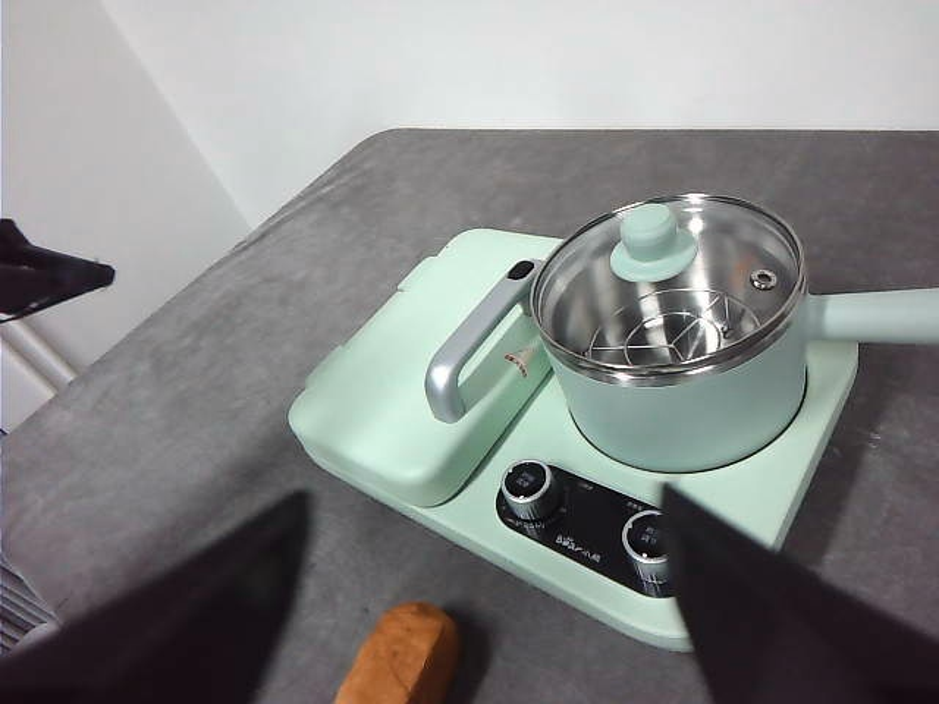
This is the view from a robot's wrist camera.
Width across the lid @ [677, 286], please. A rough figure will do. Approximately 15 cm
